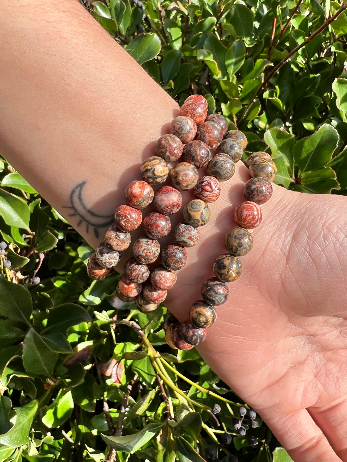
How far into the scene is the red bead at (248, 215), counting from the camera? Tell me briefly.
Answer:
About 180mm from the camera.
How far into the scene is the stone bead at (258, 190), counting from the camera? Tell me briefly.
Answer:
About 182mm from the camera.
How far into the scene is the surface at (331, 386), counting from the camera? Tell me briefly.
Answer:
About 221mm from the camera.
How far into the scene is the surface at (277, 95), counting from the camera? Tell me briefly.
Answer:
About 237mm from the camera.
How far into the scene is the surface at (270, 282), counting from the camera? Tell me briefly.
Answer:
About 200mm from the camera.
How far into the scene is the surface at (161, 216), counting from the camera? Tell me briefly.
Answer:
About 176mm from the camera.
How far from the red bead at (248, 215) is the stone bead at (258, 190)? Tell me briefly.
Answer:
Around 10mm.
